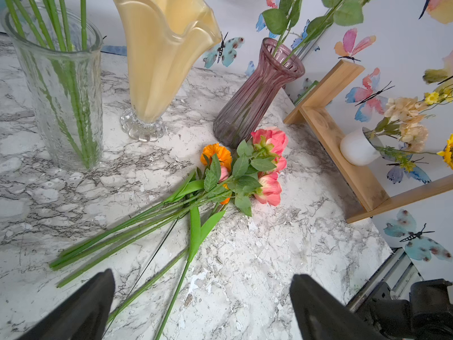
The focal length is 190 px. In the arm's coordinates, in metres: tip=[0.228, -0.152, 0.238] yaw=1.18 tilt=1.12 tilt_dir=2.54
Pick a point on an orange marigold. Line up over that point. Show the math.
Orange marigold: at (213, 149)
Spot straight below the gripper: (136, 304)
Error right in the picture ≈ 0.108 m
Error up in the picture ≈ 0.267 m
Picture right, in the arm's axes = (cos(yaw), sin(yaw)) = (cos(1.18), sin(1.18)) = (0.381, 0.925)
Picture up, in the arm's axes = (-sin(yaw), cos(yaw)) = (-0.925, 0.381)
Move = error right × picture right + error up × picture up = 0.108 × (0.381, 0.925) + 0.267 × (-0.925, 0.381) = (-0.206, 0.202) m
Target = tip + move = (0.228, -0.152) + (-0.206, 0.202) = (0.022, 0.050) m
Length of the move = √((-0.206)² + 0.202²) = 0.289 m
Lined up to begin with (within 0.02 m)? 0.289 ≥ 0.02, so no
